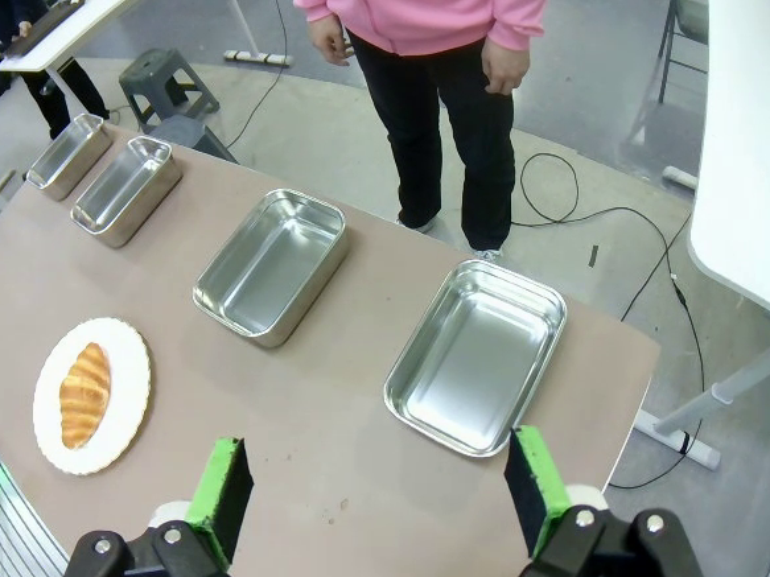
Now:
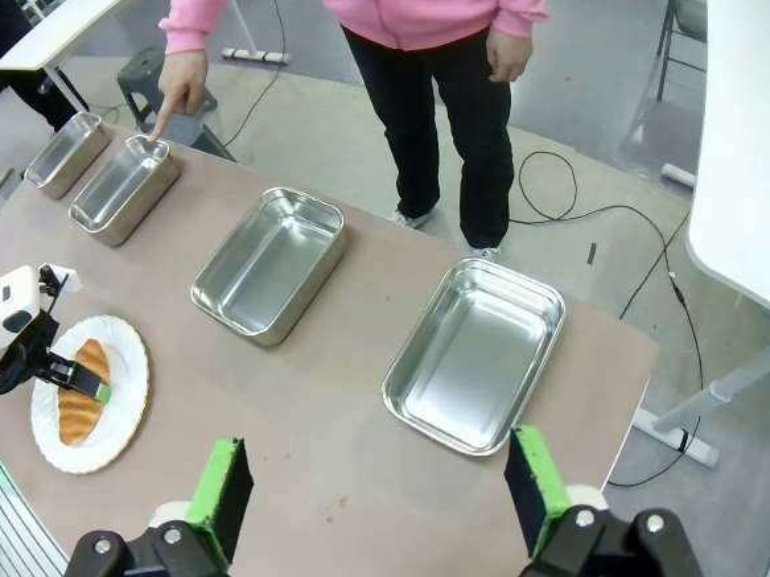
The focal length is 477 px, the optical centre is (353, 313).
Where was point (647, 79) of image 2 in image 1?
[649, 81]
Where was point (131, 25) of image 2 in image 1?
[133, 27]
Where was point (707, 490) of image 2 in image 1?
[708, 492]
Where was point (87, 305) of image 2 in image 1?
[89, 307]
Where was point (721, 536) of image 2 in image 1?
[723, 538]
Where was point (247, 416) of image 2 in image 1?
[249, 418]
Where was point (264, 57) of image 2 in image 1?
[266, 59]
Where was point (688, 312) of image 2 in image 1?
[690, 314]
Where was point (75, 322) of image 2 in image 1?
[77, 324]
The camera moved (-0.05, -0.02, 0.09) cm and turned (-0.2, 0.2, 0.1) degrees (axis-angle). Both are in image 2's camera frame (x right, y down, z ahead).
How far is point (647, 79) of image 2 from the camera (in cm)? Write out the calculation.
In image 1: (649, 81)
Lens distortion: too large to triangulate
Depth ≈ 174.9 cm
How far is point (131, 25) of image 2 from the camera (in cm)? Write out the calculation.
In image 1: (133, 27)
Lens distortion: too large to triangulate
Depth ≈ 300.3 cm
